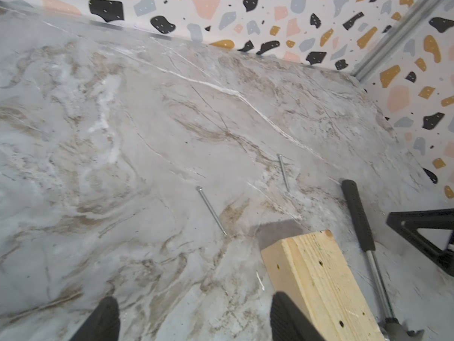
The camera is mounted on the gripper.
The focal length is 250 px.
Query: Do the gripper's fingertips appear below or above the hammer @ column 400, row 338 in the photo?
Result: above
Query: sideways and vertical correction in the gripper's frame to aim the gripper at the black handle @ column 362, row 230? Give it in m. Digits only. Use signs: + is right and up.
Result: [0.241, -0.155]
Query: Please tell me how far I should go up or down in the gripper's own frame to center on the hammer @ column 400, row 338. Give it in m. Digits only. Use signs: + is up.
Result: -0.214
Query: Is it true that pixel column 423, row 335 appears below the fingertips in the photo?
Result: yes
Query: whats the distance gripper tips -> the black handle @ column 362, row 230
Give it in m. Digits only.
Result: 0.361
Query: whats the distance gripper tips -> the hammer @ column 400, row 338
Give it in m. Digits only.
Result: 0.341
